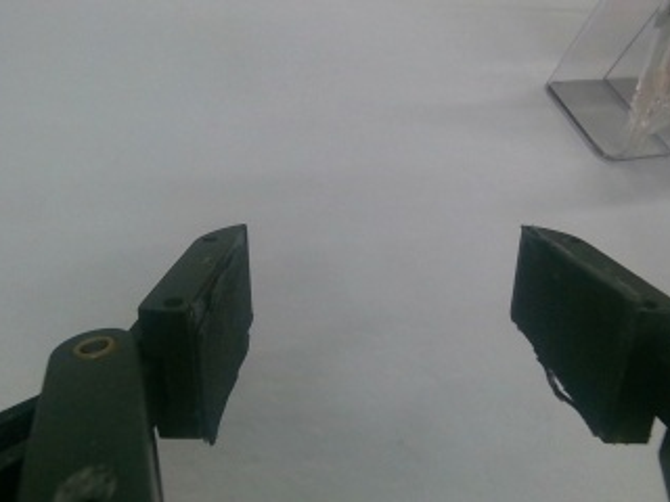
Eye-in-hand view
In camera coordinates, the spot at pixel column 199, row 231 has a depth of 15 centimetres.
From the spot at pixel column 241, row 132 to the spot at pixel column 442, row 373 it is 12 centimetres.
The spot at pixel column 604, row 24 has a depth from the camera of 21 centimetres.
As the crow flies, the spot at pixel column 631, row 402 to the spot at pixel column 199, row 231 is 13 centimetres.
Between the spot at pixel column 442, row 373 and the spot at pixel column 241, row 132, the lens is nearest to the spot at pixel column 442, row 373.
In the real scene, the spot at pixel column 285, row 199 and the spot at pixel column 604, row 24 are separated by 17 centimetres, point to point.
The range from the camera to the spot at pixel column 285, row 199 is 17 centimetres.
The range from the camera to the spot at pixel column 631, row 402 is 7 centimetres.
